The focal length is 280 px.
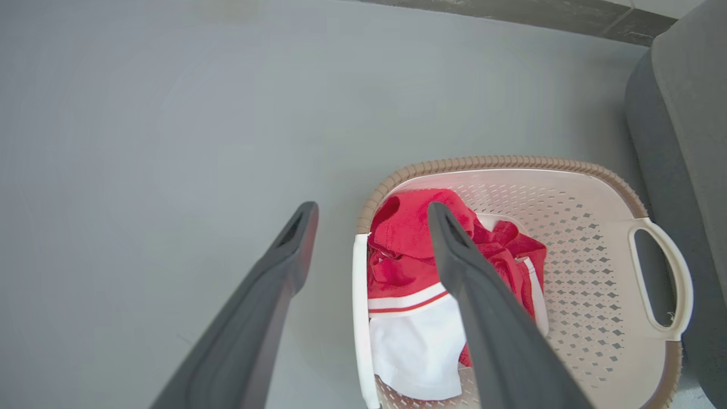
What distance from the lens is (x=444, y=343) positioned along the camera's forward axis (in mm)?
243

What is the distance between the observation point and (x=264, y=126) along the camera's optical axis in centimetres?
36.0

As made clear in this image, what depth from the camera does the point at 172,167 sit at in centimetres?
32.8

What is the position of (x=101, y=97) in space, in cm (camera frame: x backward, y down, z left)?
(-33.2, -12.2, 32.7)

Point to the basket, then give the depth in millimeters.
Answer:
(574, 238), 307 millimeters

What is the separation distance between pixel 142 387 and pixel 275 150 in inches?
11.46

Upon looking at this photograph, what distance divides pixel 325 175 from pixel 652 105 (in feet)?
1.49

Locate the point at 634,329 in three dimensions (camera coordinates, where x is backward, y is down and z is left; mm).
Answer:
(-243, 124, -251)

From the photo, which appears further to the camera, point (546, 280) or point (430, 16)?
point (430, 16)

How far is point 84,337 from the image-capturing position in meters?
0.27

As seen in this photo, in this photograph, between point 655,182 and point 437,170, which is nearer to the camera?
point 437,170

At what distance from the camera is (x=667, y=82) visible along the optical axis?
1.102 ft

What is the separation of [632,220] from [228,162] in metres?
0.43

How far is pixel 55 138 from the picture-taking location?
1.018 ft

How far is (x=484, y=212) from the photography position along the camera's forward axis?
1.186ft

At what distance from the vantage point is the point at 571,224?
12.08 inches

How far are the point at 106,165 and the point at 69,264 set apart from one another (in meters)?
0.12

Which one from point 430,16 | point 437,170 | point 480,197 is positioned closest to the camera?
point 437,170
